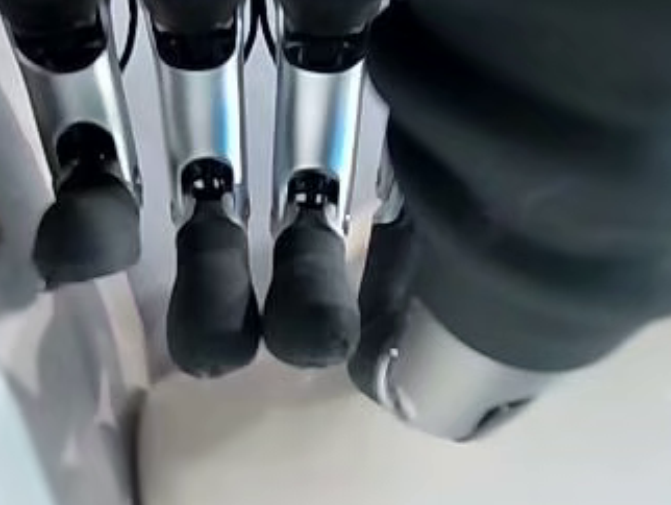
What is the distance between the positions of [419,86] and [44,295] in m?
0.10

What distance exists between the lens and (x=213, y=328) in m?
0.12

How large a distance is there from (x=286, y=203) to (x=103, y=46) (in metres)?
0.05

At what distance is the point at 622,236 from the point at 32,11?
0.09 m

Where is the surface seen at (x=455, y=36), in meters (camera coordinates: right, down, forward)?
(0.012, -0.021, 0.067)

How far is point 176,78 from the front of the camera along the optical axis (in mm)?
129

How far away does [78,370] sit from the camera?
14.7 centimetres

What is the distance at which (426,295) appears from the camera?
0.325ft

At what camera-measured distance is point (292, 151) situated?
0.446 feet

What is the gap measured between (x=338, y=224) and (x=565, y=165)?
7.6 centimetres

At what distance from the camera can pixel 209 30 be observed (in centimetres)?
12.1

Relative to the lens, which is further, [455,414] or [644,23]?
[455,414]

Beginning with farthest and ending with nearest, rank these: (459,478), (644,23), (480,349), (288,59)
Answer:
(459,478) > (288,59) > (480,349) > (644,23)

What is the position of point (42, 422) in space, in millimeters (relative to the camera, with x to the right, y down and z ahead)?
(-59, 34, 125)

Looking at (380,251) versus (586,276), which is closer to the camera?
(586,276)

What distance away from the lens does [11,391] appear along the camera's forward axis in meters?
0.12

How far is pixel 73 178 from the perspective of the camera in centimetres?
12.4

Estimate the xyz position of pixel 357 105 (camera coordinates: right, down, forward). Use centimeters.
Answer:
(0.4, -2.8, 12.9)

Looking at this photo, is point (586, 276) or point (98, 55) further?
point (98, 55)

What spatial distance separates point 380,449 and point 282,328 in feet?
0.18

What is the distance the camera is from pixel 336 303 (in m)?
0.12

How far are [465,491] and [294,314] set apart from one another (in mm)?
71

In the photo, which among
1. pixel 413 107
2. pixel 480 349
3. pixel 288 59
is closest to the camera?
pixel 413 107
